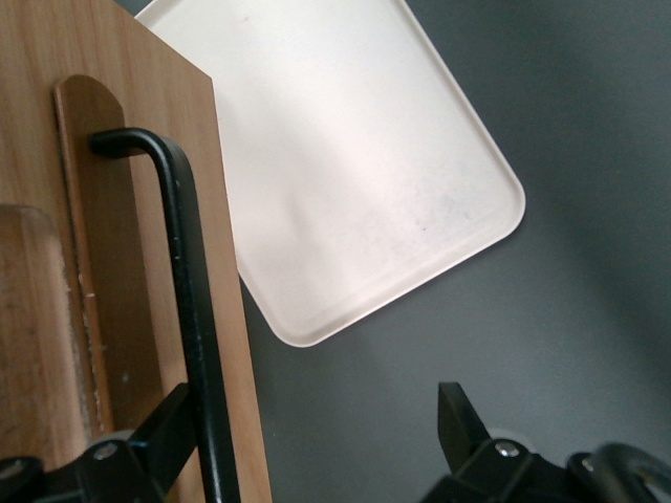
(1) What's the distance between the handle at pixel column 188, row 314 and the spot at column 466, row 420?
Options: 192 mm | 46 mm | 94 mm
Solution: 94 mm
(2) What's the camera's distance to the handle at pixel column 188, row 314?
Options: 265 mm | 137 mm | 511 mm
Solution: 137 mm
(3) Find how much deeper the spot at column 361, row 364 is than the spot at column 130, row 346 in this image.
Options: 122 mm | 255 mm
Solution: 255 mm
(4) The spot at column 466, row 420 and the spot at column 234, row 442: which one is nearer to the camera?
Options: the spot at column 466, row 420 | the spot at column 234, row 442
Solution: the spot at column 466, row 420
